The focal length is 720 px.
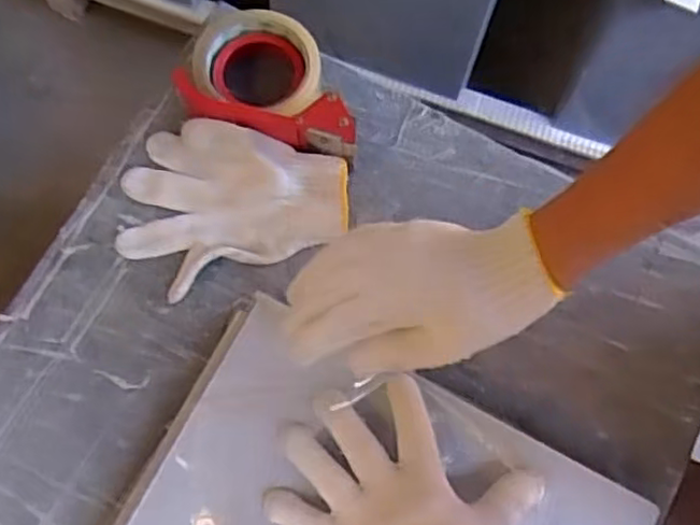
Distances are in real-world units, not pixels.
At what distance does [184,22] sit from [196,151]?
756 millimetres

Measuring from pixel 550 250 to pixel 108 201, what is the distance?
1.146 ft

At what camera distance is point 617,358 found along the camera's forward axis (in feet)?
1.801

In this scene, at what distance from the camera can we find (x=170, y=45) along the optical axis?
52.90 inches

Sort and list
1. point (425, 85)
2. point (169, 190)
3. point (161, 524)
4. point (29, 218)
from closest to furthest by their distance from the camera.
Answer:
point (161, 524), point (169, 190), point (425, 85), point (29, 218)

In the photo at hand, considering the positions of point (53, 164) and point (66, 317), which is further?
point (53, 164)

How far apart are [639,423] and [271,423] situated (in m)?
0.275

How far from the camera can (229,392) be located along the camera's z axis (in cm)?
49.1

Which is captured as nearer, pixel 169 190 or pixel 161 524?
pixel 161 524

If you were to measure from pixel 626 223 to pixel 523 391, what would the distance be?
0.197 metres

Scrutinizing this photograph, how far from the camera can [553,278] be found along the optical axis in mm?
411

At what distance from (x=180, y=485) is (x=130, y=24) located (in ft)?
3.523

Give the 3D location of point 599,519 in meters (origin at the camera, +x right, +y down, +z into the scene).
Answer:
(0.164, 0.169, 0.474)

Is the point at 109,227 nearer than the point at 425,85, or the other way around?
the point at 109,227

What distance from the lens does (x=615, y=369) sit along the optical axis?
1.795ft

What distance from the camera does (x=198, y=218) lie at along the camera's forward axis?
0.566m

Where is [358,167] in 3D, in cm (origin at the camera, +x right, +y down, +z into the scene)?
(0.7, -7.8, 58.7)

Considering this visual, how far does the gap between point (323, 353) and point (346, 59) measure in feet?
2.521

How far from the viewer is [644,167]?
377mm

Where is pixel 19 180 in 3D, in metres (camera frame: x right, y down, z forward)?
(-0.580, -0.144, 1.265)

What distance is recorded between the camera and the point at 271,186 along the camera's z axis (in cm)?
55.0

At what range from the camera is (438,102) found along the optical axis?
44.98 inches

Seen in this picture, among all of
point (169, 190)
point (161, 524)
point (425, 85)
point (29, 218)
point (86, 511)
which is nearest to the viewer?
point (161, 524)
